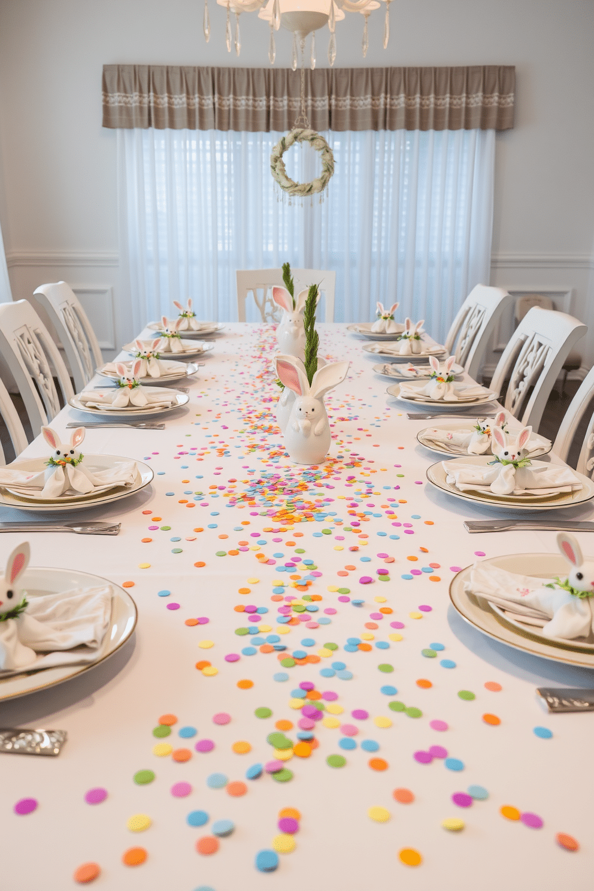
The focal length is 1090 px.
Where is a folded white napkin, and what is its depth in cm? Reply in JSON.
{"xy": [511, 478], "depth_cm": 192.8}
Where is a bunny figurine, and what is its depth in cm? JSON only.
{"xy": [309, 409], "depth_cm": 207.4}
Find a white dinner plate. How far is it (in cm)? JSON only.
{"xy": [458, 447], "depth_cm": 219.8}
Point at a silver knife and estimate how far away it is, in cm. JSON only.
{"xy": [120, 424], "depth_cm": 236.1}
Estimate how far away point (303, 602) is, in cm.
164.7
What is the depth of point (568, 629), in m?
1.516
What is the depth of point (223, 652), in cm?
154.6
